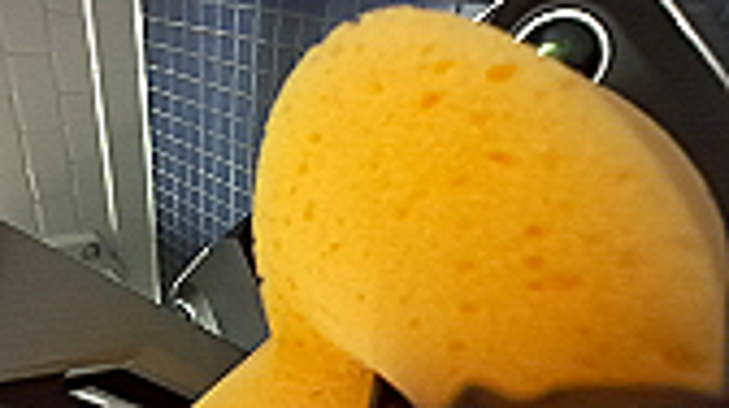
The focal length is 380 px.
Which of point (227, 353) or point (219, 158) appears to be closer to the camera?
point (227, 353)

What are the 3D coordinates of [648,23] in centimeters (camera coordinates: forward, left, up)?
(19.8, -15.5, 9.7)

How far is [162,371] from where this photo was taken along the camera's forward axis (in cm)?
22.4

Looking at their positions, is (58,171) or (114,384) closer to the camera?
(114,384)

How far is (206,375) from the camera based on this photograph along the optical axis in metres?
0.234

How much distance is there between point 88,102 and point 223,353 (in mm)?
837

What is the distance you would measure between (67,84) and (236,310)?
677 mm

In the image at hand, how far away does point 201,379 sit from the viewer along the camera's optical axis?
0.760 feet

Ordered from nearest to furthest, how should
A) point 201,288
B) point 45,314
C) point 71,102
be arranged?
point 45,314 → point 201,288 → point 71,102

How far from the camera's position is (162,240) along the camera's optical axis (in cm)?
106.2

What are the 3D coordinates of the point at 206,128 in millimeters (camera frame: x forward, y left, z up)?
(819, 320, 172)

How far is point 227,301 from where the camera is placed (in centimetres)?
48.0

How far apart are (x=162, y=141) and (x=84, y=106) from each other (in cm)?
16.8

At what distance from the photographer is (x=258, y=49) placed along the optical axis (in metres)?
0.681

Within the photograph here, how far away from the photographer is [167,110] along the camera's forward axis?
0.877m

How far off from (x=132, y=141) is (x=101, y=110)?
0.097 m

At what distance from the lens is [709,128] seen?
0.638 feet
